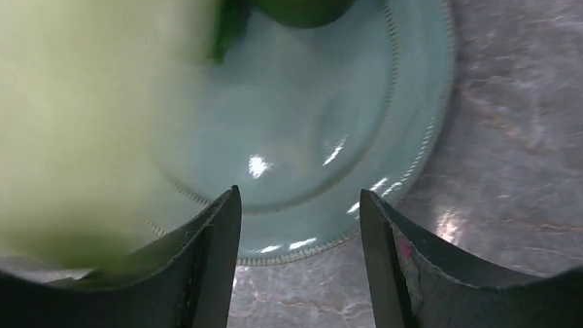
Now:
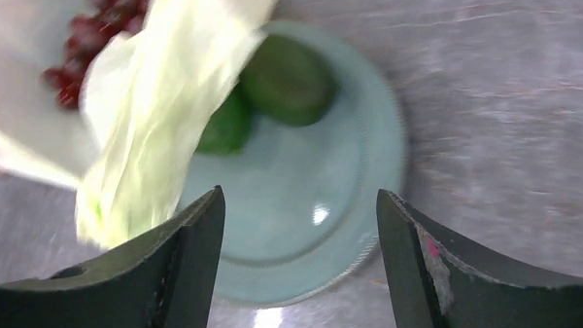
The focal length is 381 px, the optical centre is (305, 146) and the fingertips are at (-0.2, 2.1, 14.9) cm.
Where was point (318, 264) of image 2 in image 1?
[320, 214]
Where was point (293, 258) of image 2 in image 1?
[288, 205]
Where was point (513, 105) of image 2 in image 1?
out of view
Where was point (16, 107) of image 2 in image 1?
out of view
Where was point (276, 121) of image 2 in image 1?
[276, 18]
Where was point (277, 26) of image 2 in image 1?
out of view
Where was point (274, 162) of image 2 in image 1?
[267, 77]
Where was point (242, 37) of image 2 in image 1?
out of view
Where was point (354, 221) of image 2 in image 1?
[371, 163]
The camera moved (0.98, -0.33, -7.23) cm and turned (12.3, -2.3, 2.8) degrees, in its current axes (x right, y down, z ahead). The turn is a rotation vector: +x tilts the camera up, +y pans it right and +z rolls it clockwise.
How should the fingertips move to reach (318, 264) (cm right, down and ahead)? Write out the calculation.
Match in image 1: (320, 214)
Lens distortion: small
Corrected for the turn = (320, 214) rotated by (-12.3, 2.3, -2.8) degrees = (343, 302)
Shift in y = 302 - 264 = 38 px
Pixels from centre = 302 - 146 = 156 px
Depth = (focal length * move down - pixels from centre * move ahead) / shift = (381 * (-0.33) - 156 * (-7.23)) / 38 = (-125.73 - (-1127.88)) / 38 = 1002.15 / 38 = 26.4 cm
Right of the camera = (x - centre x) * depth / focal length = (318 - 305) * 26.4 / 381 = 0.9 cm
Down from the camera = (y - centre y) * depth / focal length = (264 - 146) * 26.4 / 381 = 8.2 cm
Offset = (right, down, depth) - fingertips = (0.9, 8.2, 26.4) - (-0.2, 2.1, 14.9) = (1.1, 6.1, 11.5) cm
Would closing now pinch that exact spot? no
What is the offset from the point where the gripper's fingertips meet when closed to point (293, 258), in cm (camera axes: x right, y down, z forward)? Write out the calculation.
Match in image 1: (288, 205)
Lens distortion: small
Corrected for the turn = (288, 205) rotated by (-12.3, 2.3, -2.8) degrees = (308, 293)
Shift in y = 293 - 258 = 35 px
Pixels from centre = 293 - 146 = 147 px
Depth = (focal length * move down - pixels from centre * move ahead) / shift = (381 * (-0.33) - 147 * (-7.23)) / 35 = (-125.73 - (-1062.81)) / 35 = 937.08 / 35 = 26.8 cm
Right of the camera = (x - centre x) * depth / focal length = (293 - 305) * 26.8 / 381 = -0.8 cm
Down from the camera = (y - centre y) * depth / focal length = (258 - 146) * 26.8 / 381 = 7.9 cm
Offset = (right, down, depth) - fingertips = (-0.8, 7.9, 26.8) - (-0.2, 2.1, 14.9) = (-0.6, 5.8, 11.9) cm
Would closing now pinch that exact spot? no
